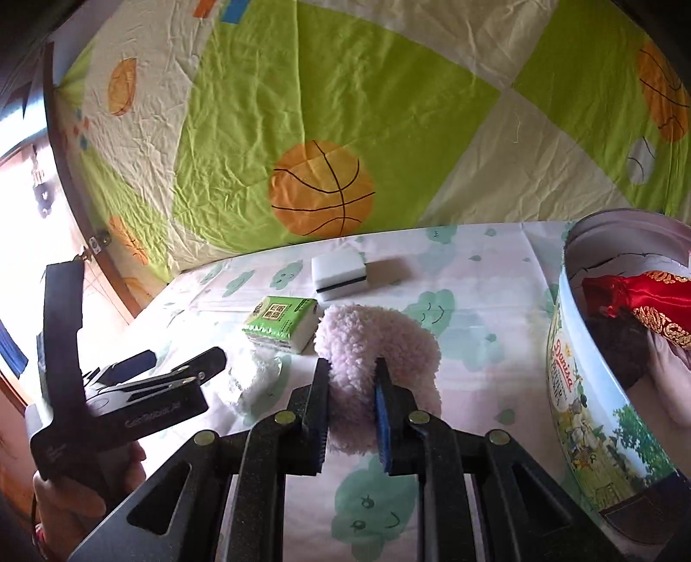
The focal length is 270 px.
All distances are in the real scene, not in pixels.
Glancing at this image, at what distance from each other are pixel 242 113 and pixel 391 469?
0.372 metres

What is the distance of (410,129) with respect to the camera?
24.2 centimetres

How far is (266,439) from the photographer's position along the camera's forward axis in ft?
0.218

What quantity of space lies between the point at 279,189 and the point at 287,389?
25.8cm

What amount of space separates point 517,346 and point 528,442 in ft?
0.239

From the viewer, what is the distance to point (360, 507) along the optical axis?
0.366 ft

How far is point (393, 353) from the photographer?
0.383 feet

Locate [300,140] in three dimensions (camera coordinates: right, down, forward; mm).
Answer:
(-57, -187, 273)

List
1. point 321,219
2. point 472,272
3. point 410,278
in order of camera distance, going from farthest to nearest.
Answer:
point 321,219
point 410,278
point 472,272

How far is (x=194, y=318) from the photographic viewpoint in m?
0.345

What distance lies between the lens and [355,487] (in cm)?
12.2

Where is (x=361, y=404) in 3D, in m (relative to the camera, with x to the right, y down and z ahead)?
(0.005, 0.044, 0.103)

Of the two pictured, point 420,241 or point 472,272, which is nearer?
point 472,272

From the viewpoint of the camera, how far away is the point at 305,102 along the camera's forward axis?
9.34 inches

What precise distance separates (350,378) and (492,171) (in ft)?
0.963

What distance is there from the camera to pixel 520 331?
6.60 inches

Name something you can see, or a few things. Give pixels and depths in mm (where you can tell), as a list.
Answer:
- round printed biscuit tin (575, 389)
- fluffy pale-pink curved plush (376, 337): 119 mm

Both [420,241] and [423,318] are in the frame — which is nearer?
[423,318]
